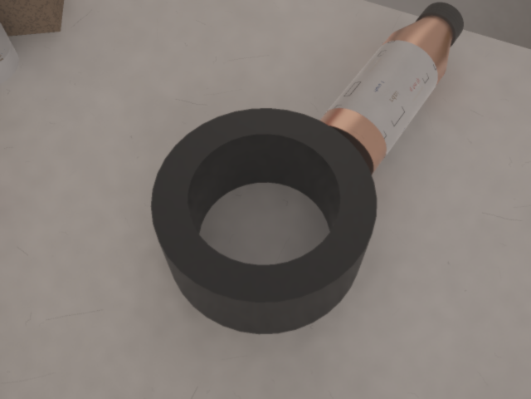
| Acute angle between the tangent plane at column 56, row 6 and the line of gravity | 0° |
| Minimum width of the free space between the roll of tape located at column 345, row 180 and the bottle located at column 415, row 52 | 5mm |
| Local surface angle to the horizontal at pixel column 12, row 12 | 90° |
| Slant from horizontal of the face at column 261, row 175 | 90° |
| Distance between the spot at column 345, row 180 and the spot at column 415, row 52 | 108mm |
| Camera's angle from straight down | 31° |
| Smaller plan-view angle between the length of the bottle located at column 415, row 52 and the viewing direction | 36° |
